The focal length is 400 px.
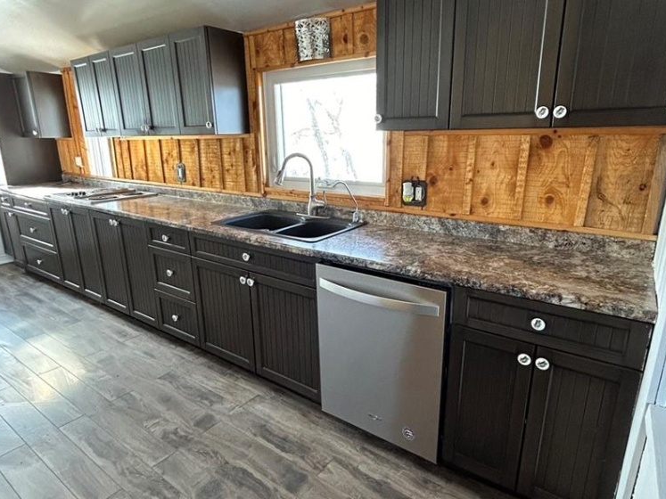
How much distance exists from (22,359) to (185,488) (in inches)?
68.9

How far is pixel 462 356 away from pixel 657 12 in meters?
1.29

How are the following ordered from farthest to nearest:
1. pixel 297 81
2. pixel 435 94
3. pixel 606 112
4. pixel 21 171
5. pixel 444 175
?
pixel 21 171, pixel 297 81, pixel 444 175, pixel 435 94, pixel 606 112

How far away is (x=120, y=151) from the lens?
3.97m

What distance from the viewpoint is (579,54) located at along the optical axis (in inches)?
52.9

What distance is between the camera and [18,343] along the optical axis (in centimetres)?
288

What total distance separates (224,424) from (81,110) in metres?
3.17

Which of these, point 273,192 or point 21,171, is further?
point 21,171

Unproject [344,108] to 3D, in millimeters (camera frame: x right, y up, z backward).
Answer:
(73, 864, -2454)

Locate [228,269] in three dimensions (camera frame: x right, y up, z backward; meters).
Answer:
(-0.59, -0.11, -2.29)

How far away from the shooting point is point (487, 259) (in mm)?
1667

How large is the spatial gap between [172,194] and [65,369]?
5.39 ft

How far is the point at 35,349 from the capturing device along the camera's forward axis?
9.14 ft

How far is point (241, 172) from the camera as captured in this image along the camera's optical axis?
3.05 meters

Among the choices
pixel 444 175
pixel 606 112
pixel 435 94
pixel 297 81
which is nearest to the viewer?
pixel 606 112

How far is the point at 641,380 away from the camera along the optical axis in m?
1.21

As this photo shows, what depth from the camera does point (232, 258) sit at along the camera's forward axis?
2.25m

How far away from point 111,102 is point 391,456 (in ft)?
10.8

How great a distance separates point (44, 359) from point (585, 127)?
325cm

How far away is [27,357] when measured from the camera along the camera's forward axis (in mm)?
2684

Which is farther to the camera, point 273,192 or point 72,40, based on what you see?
point 72,40

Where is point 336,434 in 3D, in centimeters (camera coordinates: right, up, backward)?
(2, -90, -196)

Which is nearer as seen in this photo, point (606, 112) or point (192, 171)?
point (606, 112)
